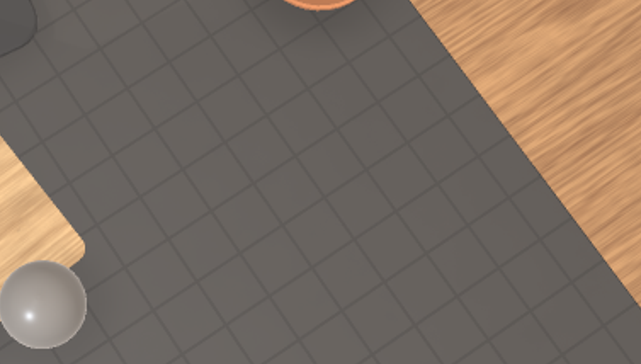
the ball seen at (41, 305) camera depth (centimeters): 99.6
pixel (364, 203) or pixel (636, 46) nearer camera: pixel (364, 203)
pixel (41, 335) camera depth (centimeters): 100.3
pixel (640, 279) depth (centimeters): 206.0
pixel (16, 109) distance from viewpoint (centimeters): 110.0
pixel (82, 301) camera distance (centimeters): 102.1
